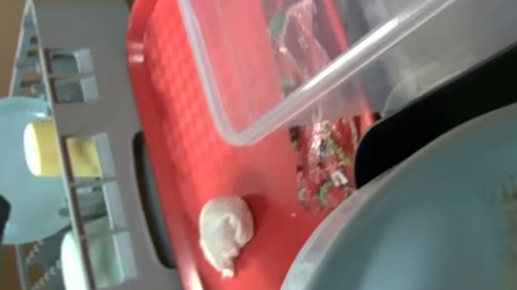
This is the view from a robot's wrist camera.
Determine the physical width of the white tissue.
4.0 centimetres
